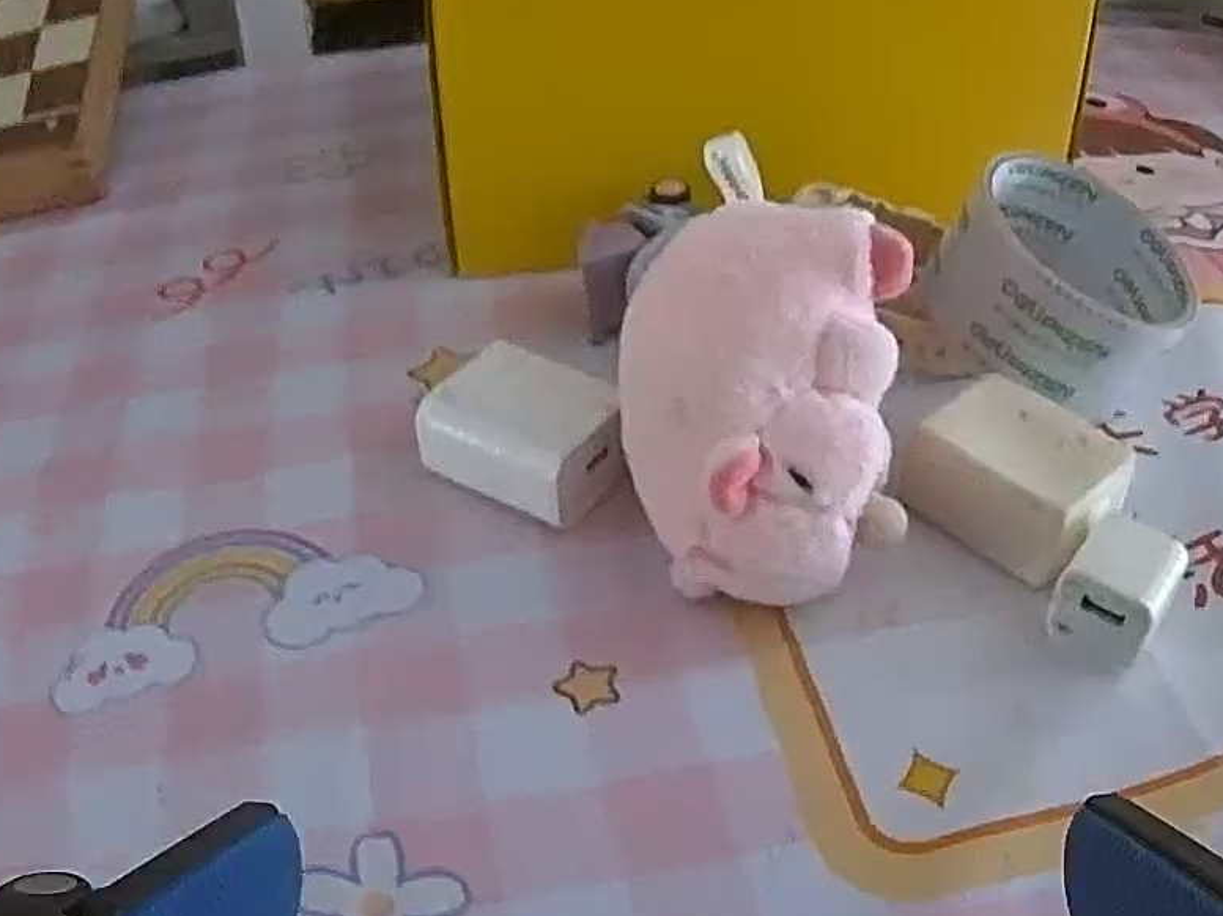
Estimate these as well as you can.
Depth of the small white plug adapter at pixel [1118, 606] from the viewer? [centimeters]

27.7 cm

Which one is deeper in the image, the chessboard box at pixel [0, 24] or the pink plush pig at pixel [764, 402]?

The chessboard box

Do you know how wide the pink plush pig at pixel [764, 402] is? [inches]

2.5 in

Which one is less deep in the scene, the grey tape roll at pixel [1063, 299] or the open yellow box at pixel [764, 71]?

The grey tape roll

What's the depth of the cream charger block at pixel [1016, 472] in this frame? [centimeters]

30.1 cm

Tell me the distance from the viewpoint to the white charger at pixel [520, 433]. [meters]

0.315 m

